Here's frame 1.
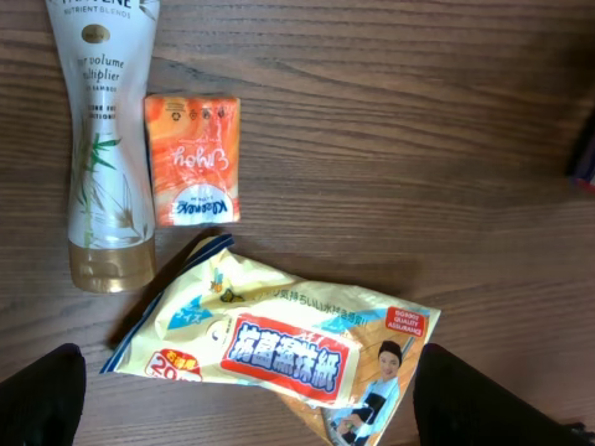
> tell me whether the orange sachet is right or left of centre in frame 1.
left
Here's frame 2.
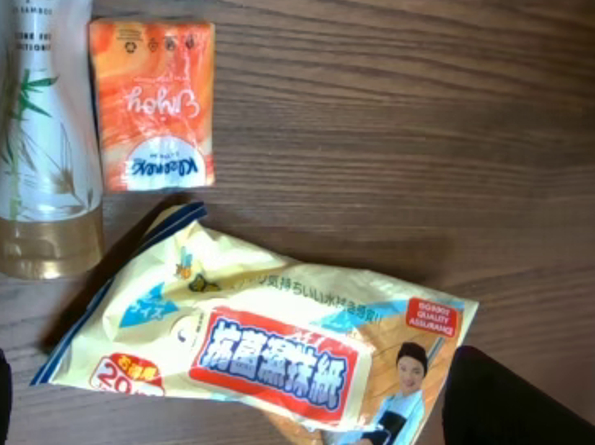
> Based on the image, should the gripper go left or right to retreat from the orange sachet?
right
